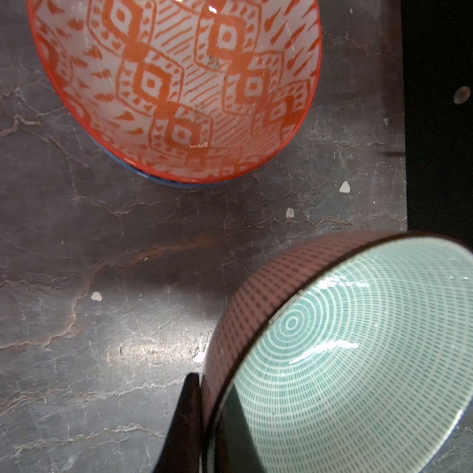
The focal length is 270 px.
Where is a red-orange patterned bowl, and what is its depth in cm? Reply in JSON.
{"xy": [185, 81], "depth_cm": 15.2}
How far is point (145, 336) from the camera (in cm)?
17.8
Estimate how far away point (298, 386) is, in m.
0.13
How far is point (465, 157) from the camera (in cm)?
14.6
